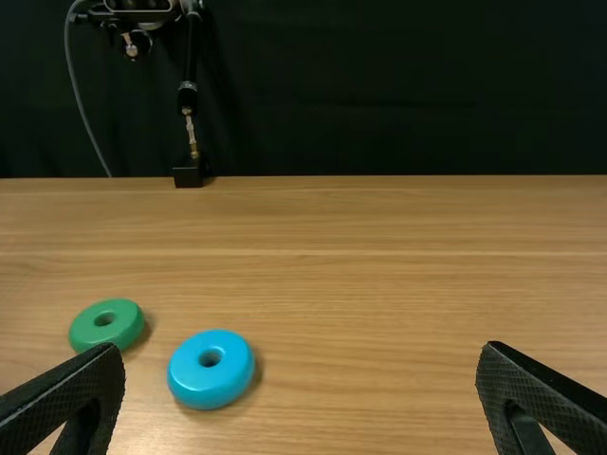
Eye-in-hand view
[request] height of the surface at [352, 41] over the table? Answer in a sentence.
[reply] Its height is 0.195 m.
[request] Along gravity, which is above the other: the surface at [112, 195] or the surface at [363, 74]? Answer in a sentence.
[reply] The surface at [363, 74] is higher.
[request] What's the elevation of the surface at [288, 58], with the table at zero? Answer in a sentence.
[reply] Its height is 0.173 m.
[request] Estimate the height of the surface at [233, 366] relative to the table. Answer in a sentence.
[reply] It's 0.021 m up.
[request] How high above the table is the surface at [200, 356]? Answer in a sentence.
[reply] Its height is 0.020 m.
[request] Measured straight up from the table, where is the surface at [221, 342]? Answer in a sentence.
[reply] Its height is 0.021 m.
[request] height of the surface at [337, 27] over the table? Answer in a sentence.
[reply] Its height is 0.217 m.
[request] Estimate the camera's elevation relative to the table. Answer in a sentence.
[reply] It's 0.236 m up.
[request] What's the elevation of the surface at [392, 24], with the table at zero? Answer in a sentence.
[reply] Its height is 0.218 m.
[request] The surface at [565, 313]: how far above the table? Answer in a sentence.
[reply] Its height is 0.000 m.
